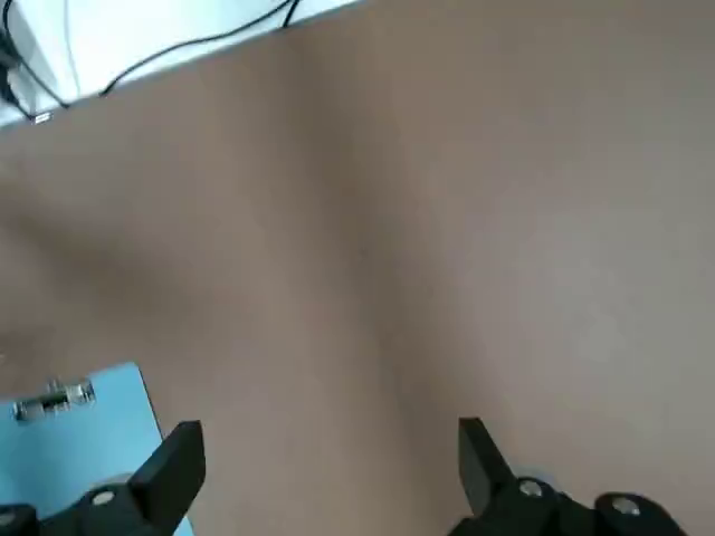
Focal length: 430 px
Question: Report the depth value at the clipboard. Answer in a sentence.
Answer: From where the picture was taken, the clipboard is about 558 mm away.

